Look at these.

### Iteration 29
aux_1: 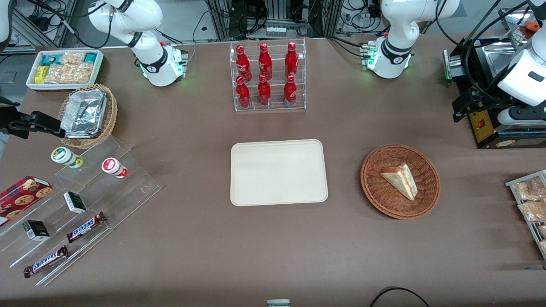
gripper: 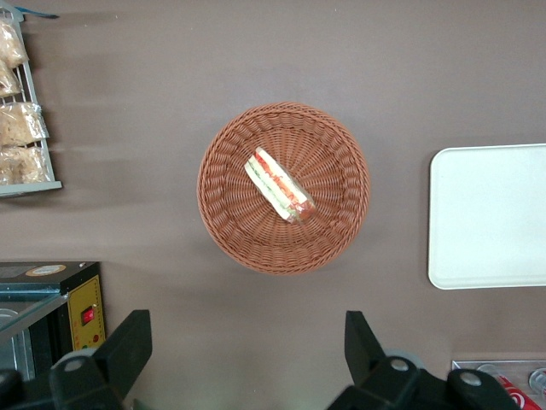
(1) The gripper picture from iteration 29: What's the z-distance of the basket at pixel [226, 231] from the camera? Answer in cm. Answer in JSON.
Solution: {"result_cm": 60.3}
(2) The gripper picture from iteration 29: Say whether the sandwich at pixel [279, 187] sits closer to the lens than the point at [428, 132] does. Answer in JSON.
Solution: {"result": true}

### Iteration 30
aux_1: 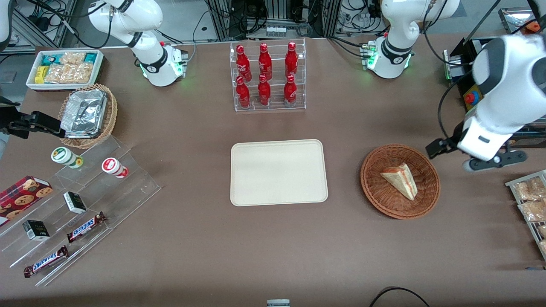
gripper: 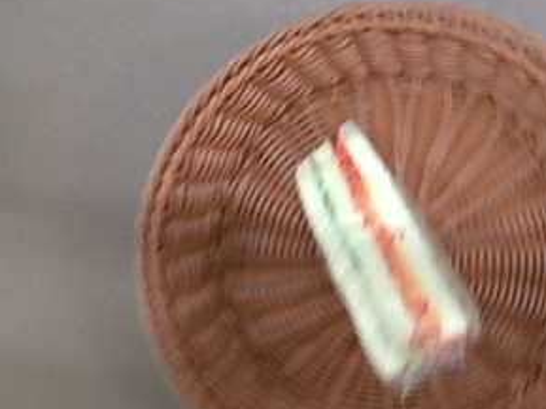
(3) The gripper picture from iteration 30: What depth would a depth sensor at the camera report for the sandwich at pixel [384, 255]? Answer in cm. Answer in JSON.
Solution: {"result_cm": 36.2}
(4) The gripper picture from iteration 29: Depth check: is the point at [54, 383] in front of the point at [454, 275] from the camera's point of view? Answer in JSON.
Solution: {"result": true}

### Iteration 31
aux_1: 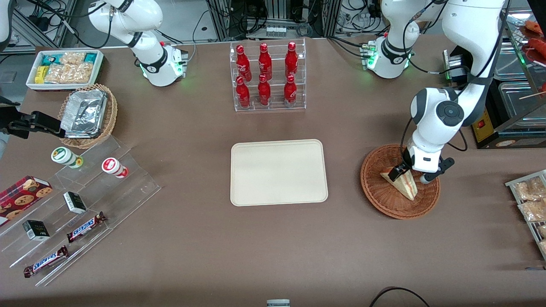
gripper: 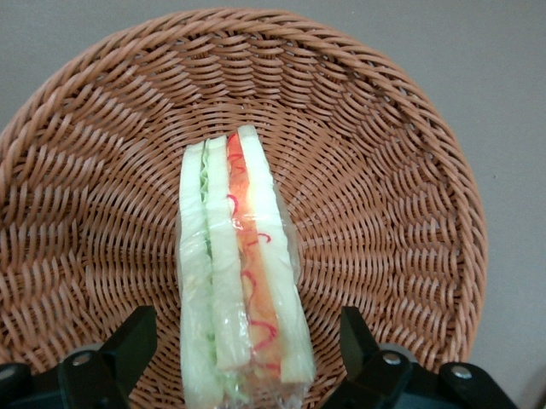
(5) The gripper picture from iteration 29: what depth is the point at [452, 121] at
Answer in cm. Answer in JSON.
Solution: {"result_cm": 59.2}
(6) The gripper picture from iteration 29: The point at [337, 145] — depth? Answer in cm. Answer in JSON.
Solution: {"result_cm": 57.1}
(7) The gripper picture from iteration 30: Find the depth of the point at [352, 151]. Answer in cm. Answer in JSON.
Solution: {"result_cm": 40.4}
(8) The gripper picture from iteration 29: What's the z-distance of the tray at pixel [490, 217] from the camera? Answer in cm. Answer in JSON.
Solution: {"result_cm": 61.2}
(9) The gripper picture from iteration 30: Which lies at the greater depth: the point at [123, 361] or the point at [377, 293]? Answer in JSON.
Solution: {"result": "point at [123, 361]"}
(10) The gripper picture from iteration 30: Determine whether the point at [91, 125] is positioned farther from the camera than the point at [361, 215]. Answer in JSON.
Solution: {"result": true}
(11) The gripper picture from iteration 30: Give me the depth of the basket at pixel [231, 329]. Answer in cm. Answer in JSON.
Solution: {"result_cm": 47.0}
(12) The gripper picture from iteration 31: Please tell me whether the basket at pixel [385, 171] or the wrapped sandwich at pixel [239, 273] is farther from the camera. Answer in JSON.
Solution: {"result": "basket"}
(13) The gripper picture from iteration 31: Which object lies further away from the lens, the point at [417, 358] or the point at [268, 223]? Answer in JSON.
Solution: {"result": "point at [417, 358]"}
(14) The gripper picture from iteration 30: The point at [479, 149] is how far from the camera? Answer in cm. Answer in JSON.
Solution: {"result_cm": 42.8}
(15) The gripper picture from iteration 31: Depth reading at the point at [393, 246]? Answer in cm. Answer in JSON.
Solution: {"result_cm": 23.5}
